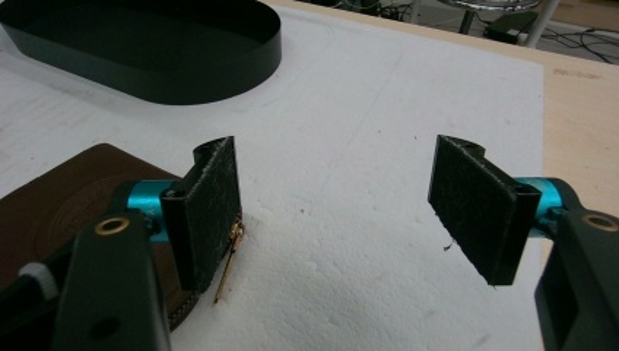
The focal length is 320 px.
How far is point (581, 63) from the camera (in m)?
0.328
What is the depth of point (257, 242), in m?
0.170
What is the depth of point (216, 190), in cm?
9.1
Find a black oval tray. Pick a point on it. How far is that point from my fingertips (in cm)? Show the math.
Where the fingertips would meet: pixel (334, 193), depth ≈ 11.2 cm
Black oval tray: pixel (186, 53), depth ≈ 30.7 cm
Forward = object depth - fingertip depth = 30.7 - 11.2 = 19.5 cm
Right of the fingertips ≈ -12.9 cm
Down from the fingertips ≈ -12.4 cm
Total distance = √(forward² + right² + down²) = √(19.5² + (-12.9)² + (-12.4)²) = 26.5 cm
